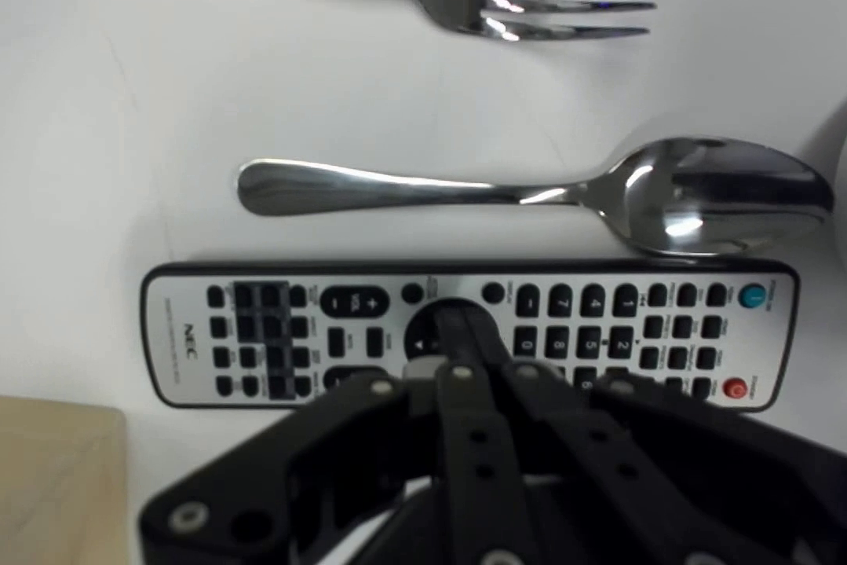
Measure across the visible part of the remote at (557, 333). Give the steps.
Actual size: about 21.6 cm
Opposite edges: (142, 331), (791, 335)
Size in pixels = sqrt((791 - 142)^2 + (335 - 331)^2) = 649 px
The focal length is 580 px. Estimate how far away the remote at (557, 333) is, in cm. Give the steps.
Depth = focal length * actual size / size in pixels = 580 * 21.6 / 649 = 19.3 cm
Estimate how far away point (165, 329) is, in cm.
19.6
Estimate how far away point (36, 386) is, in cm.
21.8
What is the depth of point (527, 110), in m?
0.183
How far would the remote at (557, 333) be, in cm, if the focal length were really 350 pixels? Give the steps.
Depth = focal length * actual size / size in pixels = 350 * 21.6 / 649 = 11.6 cm
